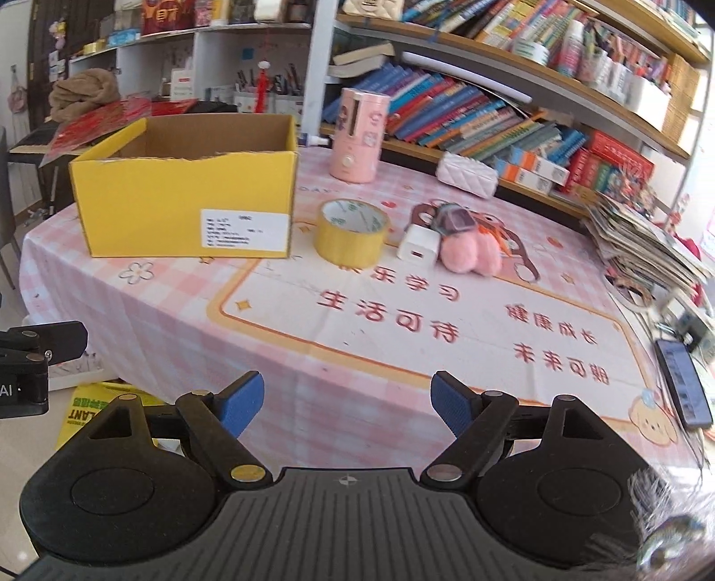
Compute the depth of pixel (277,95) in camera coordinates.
Approximately 32.1 inches.
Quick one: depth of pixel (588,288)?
Approximately 16.7 inches.
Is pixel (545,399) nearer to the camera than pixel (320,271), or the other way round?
Pixel (545,399).
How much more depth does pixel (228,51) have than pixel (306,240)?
Approximately 16.4 inches.
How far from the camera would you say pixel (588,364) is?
Approximately 11.5 inches.
